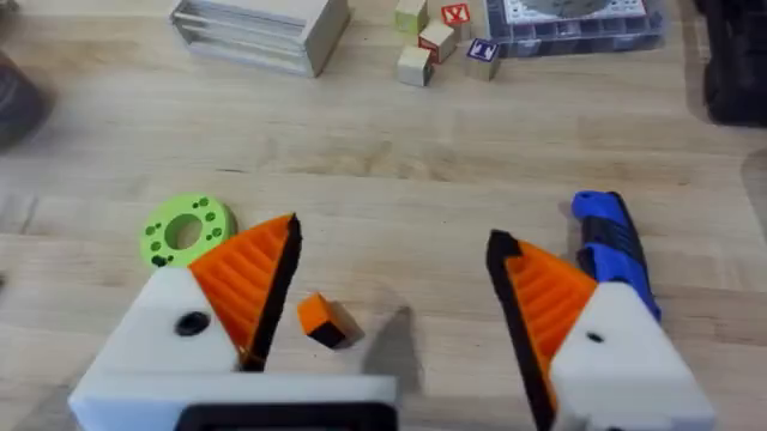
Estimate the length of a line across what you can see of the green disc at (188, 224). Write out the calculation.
True size ≈ 8.8 cm
Endpoints: (142, 255), (222, 203)
Size in pixels = √((222 − 142)² + (255 − 203)²) = 95 px
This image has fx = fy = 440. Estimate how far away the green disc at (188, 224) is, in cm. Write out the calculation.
Depth = focal length × true size ÷ size in pixels = 440 × 8.8 ÷ 95 = 40.8 cm
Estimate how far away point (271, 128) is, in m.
0.492
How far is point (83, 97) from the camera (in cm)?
53.9
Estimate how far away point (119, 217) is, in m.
0.461
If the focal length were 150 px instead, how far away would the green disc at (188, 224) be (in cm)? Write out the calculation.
Depth = focal length × true size ÷ size in pixels = 150 × 8.8 ÷ 95 = 13.9 cm
